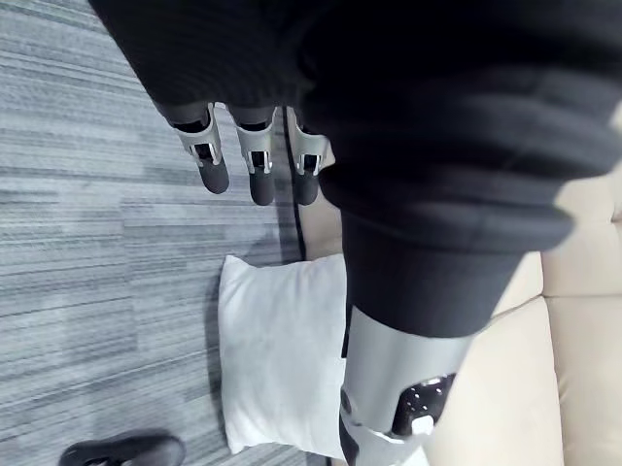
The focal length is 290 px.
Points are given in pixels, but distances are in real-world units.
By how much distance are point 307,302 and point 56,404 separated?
417 mm

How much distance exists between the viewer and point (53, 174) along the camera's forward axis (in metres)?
0.474

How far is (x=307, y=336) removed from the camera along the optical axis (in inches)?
18.90

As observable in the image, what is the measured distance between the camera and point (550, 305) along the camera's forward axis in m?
0.711

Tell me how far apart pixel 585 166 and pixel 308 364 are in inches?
18.60

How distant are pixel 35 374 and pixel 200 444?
0.948 ft

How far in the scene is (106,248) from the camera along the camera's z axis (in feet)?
1.654

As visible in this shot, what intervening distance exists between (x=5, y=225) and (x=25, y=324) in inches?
6.01

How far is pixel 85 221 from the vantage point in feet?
1.611

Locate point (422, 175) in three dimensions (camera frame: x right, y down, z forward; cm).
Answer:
(1.8, -1.2, 5.3)

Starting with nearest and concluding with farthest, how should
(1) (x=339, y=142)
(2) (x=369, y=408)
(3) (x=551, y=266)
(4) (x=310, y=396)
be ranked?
1. (1) (x=339, y=142)
2. (2) (x=369, y=408)
3. (4) (x=310, y=396)
4. (3) (x=551, y=266)

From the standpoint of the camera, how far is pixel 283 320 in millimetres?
514

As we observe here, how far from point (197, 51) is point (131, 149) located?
576mm

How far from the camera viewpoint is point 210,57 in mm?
70

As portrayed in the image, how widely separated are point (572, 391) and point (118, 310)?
41.61 inches

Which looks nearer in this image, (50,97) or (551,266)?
(50,97)

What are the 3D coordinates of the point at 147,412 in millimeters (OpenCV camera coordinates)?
(-298, 294, 507)

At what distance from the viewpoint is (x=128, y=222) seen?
0.523m

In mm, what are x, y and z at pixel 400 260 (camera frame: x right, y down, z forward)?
(17, 4, 61)

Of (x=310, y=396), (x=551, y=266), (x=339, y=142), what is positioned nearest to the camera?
(x=339, y=142)

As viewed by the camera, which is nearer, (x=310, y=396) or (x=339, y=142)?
(x=339, y=142)

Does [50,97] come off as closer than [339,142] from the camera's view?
No

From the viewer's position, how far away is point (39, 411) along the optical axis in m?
0.436
